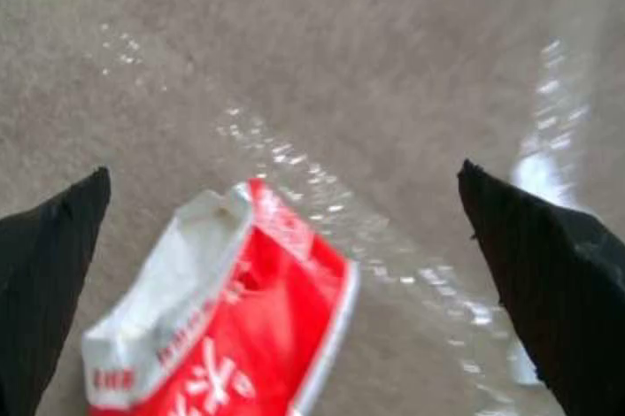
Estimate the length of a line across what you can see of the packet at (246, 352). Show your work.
Physical size ≈ 10.6 cm
Endpoints: (122, 298), (322, 385)
Apparent size = √((322 - 122)² + (385 - 298)²) = 218 px
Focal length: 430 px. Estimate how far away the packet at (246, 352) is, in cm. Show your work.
Distance from the camera = focal length · physical size / apparent size = 430 · 10.6 / 218 = 20.9 cm
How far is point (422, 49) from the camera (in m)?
0.325
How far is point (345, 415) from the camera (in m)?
0.226
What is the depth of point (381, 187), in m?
0.277
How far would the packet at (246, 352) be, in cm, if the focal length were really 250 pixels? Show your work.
Distance from the camera = focal length · physical size / apparent size = 250 · 10.6 / 218 = 12.2 cm
